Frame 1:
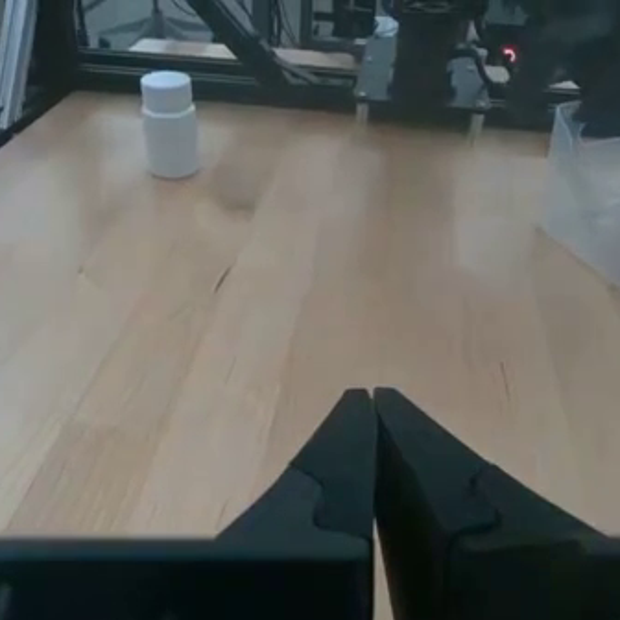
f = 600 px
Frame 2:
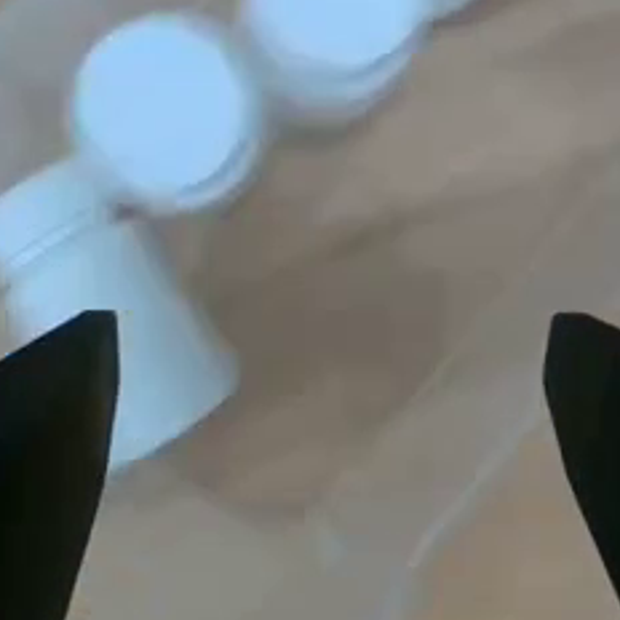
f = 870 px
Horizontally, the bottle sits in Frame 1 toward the left.
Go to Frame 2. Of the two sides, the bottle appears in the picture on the left.
